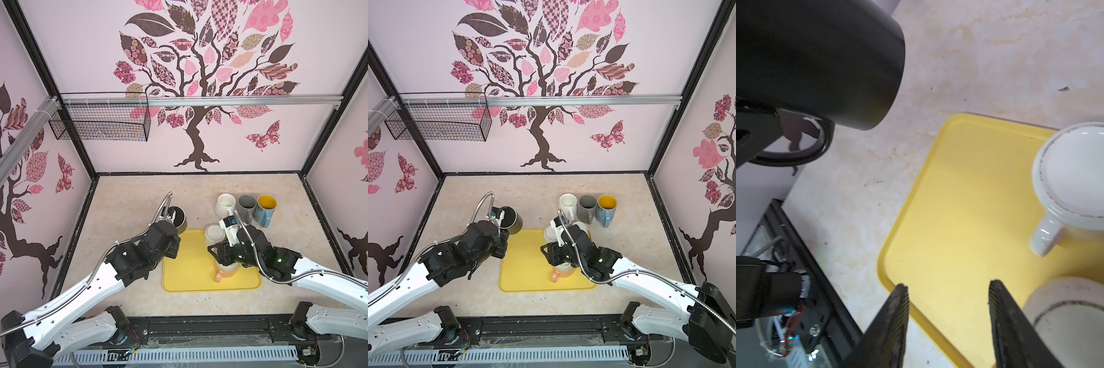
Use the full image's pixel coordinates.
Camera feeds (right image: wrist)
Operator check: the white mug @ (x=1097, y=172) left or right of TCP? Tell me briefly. Confirmed: right.
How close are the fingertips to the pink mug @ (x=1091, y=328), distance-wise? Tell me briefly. About 93 mm from the pink mug @ (x=1091, y=328).
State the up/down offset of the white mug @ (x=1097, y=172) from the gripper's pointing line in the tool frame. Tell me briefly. It's 20 mm up.
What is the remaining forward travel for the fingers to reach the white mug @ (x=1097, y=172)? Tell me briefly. Still 75 mm.
